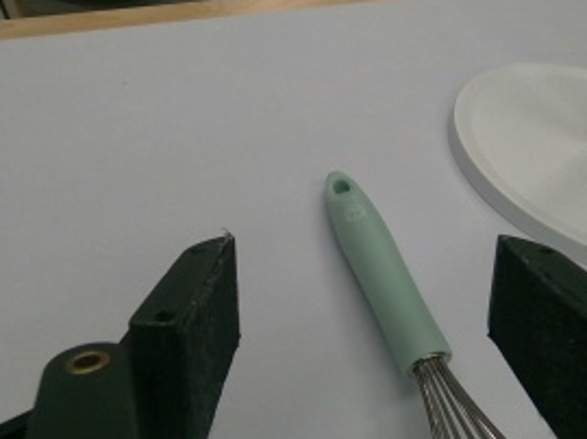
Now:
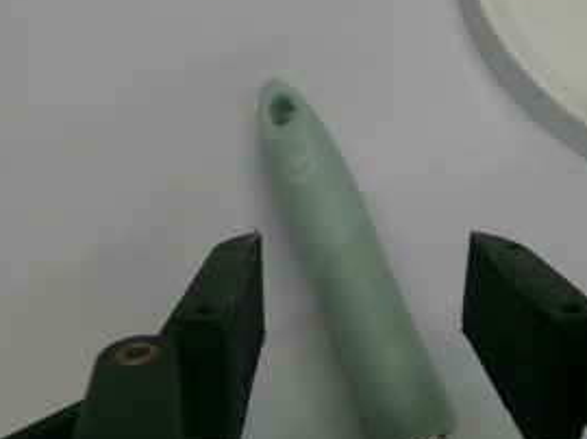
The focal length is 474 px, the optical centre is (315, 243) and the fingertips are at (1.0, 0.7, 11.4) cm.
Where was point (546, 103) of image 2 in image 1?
[508, 204]
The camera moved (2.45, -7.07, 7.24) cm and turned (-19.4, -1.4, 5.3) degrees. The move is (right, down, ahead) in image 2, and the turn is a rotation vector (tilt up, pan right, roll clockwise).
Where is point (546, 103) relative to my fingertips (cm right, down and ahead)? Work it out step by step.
In image 1: (508, 204)
Lens distortion: small
Corrected for the turn = (508, 204) rotated by (19.4, 1.4, -5.3) degrees = (529, 8)
Shift in y = 8 - 103 = -95 px
Pixels from centre = 8 - 243 = -235 px
Depth = (focal length × move down - pixels from centre × move ahead) / shift = (474 × (-7.07) - (-235) × 7.24) / (-95) = (-3351.18 - (-1701.4)) / (-95) = -1649.78 / (-95) = 17.4 cm
Right of the camera = (x - centre x) × depth / focal length = (546 - 315) × 17.4 / 474 = 8.5 cm
Down from the camera = (y - centre y) × depth / focal length = (103 - 243) × 17.4 / 474 = -5.1 cm
Offset = (right, down, depth) - fingertips = (8.5, -5.1, 17.4) - (1.0, 0.7, 11.4) = (7.5, -5.8, 6.0) cm
Would closing now pinch that exact spot? no
